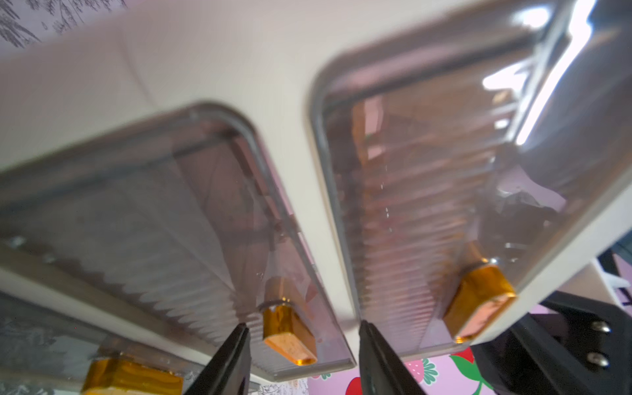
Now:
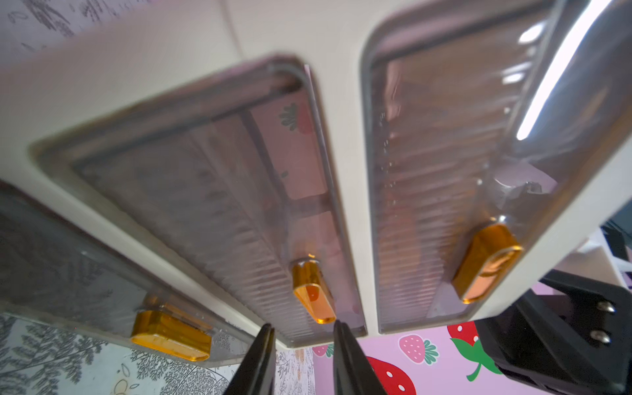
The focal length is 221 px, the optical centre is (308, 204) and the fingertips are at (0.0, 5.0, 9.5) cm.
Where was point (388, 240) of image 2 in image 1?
[370, 282]
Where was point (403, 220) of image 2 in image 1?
[384, 262]
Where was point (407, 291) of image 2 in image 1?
[396, 328]
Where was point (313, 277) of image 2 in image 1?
[286, 322]
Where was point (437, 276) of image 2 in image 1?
[427, 314]
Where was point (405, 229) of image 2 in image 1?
[387, 271]
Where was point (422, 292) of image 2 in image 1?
[413, 327]
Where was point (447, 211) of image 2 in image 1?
[433, 252]
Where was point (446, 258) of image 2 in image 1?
[436, 297]
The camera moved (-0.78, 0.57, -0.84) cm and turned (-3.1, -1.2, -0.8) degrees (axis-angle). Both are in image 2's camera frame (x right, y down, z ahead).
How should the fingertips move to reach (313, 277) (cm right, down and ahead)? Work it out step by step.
Match in image 1: (286, 322)
Lens distortion: small, but non-square pixels can throw off triangulation
Depth: about 9.4 cm
Right of the camera: about 0.2 cm
Down from the camera: about 2.9 cm
From the fingertips = (right, down, depth) - fingertips = (0.2, 2.9, 9.4) - (0.0, 5.0, 9.5) = (0.2, -2.1, -0.1) cm
Between the fingers? no
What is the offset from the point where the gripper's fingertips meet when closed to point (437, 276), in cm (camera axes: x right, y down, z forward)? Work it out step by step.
Match in image 1: (427, 314)
Lens distortion: small, but non-square pixels can throw off triangulation
Depth: about 11.2 cm
Right of the camera: about 6.6 cm
Down from the camera: about 3.4 cm
From the fingertips = (right, down, depth) - fingertips = (6.6, 3.4, 11.2) - (0.0, 5.0, 9.5) = (6.6, -1.6, 1.7) cm
Between the fingers? no
